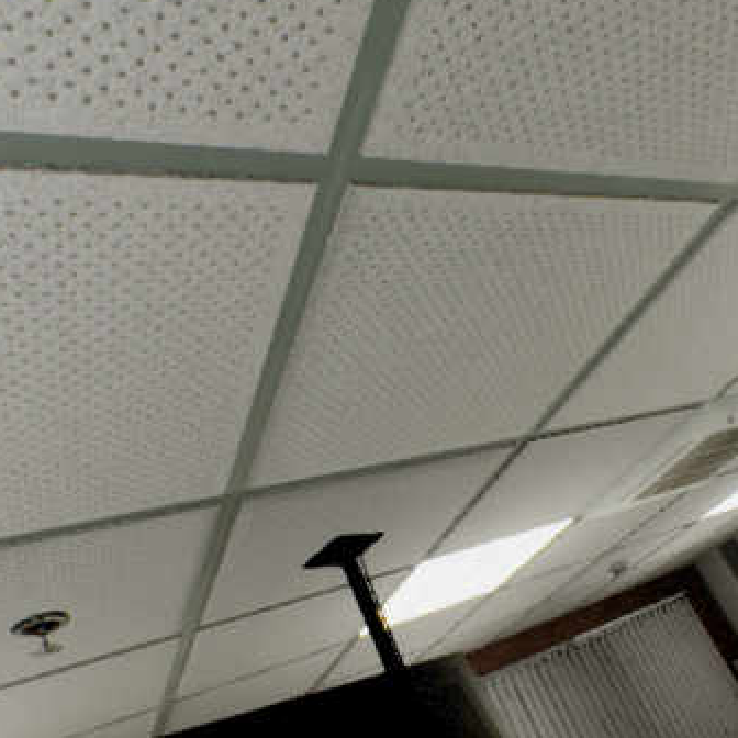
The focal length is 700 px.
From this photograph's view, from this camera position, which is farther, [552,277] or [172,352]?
[552,277]

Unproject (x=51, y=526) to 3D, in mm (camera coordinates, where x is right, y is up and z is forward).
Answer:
(-700, -364, 1621)

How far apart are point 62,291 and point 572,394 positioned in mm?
1515

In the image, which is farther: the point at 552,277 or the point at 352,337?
the point at 552,277

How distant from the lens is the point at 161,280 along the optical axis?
117cm

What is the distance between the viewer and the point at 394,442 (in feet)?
6.40

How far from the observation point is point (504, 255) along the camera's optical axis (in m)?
1.46

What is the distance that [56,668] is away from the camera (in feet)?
7.77

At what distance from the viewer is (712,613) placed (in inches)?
281

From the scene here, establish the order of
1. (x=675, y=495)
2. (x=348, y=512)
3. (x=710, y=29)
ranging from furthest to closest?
(x=675, y=495)
(x=348, y=512)
(x=710, y=29)

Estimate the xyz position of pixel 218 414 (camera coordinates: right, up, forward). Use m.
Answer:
(-0.31, -0.11, 1.52)

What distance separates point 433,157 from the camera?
1180 millimetres

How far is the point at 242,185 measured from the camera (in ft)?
3.57

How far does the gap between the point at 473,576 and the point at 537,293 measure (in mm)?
2414

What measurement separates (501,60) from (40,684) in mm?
2398

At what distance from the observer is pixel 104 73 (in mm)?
900

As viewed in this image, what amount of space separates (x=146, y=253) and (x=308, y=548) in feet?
4.76

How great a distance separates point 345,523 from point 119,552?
0.73 m

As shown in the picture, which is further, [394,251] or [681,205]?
[681,205]

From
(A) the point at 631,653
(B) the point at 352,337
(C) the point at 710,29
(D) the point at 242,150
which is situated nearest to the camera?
(D) the point at 242,150

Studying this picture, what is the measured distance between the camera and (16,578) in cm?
175

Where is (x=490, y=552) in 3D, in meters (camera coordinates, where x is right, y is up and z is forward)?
(0.61, -0.93, 3.37)

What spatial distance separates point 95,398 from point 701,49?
3.95 ft
